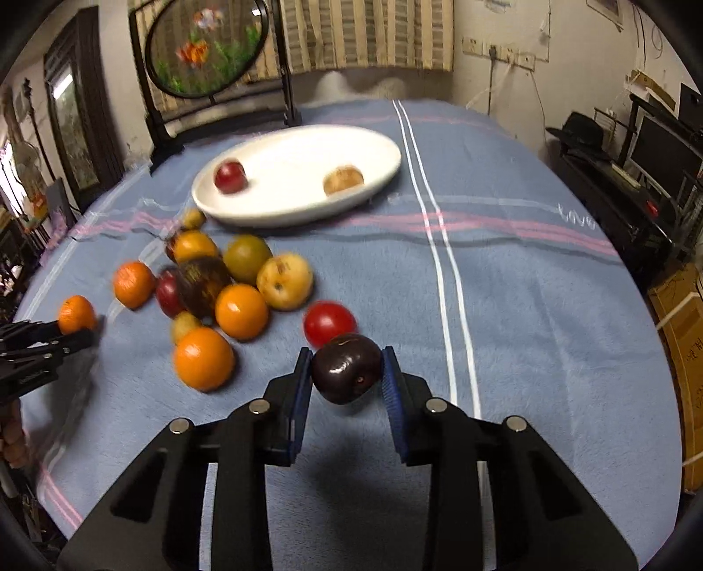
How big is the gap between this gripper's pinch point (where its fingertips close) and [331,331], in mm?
26

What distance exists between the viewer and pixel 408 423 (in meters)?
0.07

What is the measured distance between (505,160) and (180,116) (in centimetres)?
65.3

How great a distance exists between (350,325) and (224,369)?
7.9cm

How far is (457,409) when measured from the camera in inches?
2.80

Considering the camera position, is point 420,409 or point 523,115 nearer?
point 420,409

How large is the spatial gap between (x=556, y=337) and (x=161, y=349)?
0.955ft

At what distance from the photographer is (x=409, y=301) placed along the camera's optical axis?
182 millimetres

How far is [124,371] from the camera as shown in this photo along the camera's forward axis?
15.4cm

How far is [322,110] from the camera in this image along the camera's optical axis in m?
0.54

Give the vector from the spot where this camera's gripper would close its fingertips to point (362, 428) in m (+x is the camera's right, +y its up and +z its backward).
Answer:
(0.007, -0.039, -0.001)

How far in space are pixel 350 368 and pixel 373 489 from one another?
6.9 cm

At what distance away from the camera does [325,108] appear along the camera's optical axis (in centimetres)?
55.1

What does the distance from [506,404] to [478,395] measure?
0.063 ft

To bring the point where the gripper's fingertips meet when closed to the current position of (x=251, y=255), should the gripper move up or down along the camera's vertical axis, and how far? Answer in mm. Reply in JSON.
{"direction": "up", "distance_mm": 59}

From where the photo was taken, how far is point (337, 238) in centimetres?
23.0

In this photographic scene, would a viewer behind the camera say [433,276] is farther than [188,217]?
No

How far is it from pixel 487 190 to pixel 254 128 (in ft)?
1.76

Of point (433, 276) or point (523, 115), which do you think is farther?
point (523, 115)

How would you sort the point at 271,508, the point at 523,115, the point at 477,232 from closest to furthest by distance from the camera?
the point at 271,508
the point at 477,232
the point at 523,115

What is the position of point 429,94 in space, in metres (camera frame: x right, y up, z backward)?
(0.338, 0.799, -0.876)

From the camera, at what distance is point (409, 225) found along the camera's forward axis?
9.06 inches

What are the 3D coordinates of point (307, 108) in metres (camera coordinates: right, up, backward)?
(-0.105, 0.460, -0.581)

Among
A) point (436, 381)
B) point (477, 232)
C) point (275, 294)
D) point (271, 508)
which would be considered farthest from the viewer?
point (477, 232)

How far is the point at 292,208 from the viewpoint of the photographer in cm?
21.4

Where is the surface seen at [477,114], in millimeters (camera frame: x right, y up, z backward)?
(302, 403, -484)

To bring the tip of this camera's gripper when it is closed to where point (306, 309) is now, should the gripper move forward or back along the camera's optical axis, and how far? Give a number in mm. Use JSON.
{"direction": "forward", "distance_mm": 58}
